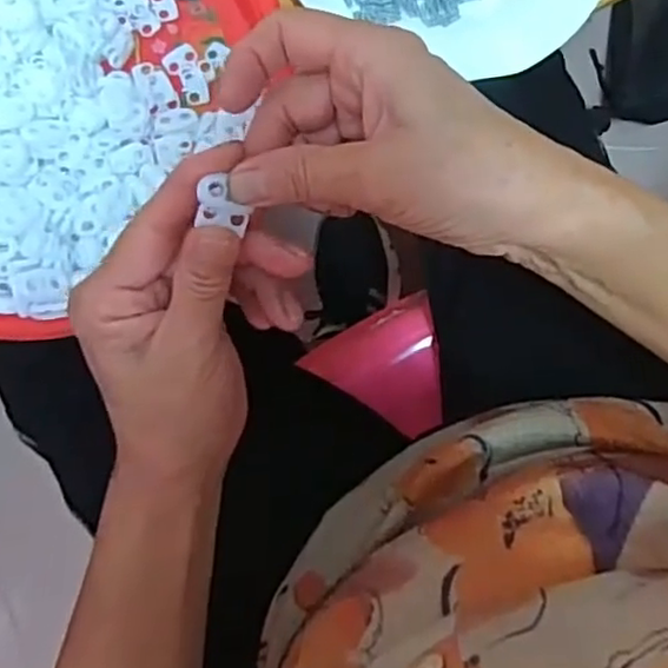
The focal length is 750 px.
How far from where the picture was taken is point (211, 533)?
0.351m

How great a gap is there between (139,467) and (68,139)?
16.8 centimetres

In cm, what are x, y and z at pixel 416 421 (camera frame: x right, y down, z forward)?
(6.4, 5.8, 58.7)

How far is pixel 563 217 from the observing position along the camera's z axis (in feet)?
0.791

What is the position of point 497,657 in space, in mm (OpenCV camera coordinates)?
(60, 110, 297)

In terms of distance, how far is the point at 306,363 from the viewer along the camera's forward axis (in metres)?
0.593

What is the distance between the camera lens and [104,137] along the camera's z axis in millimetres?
377

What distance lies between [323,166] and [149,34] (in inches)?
7.53

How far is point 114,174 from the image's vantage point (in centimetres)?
38.0

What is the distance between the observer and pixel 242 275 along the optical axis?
29.9 centimetres

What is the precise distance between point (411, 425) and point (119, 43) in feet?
1.132

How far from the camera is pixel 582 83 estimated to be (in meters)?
0.845

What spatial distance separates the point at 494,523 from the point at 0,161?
0.284 m

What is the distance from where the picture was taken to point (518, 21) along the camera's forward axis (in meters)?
0.378

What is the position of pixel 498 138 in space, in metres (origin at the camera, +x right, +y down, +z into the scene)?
(0.054, -0.065, 0.235)

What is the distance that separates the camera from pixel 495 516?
0.369 m

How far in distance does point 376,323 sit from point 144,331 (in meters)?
0.334
